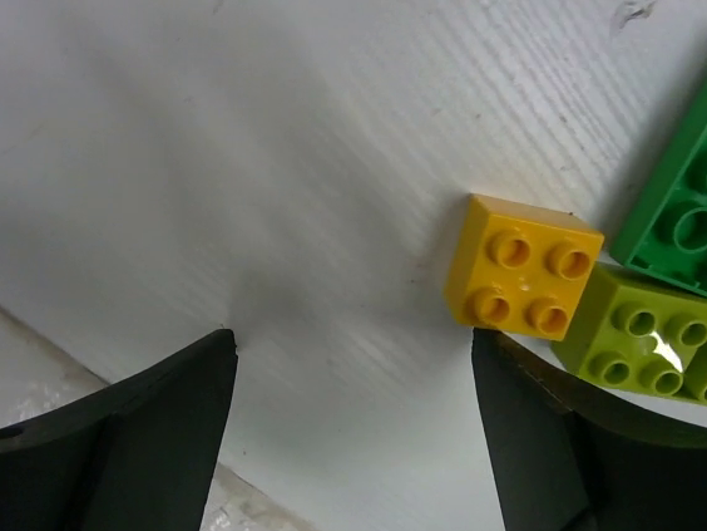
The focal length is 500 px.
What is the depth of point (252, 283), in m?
0.14
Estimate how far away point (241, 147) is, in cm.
12.9
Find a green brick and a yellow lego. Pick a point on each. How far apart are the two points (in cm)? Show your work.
Green brick: at (642, 337), depth ≈ 13.2 cm
Yellow lego: at (523, 261), depth ≈ 12.4 cm
Gap in the image plane ≈ 4.0 cm
Depth gap = 13.2 - 12.4 = 0.8 cm
Total distance = sqrt(gap in the image plane^2 + depth gap^2) = sqrt(4.0^2 + 0.8^2) = 4.1 cm
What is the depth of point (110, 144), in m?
0.13
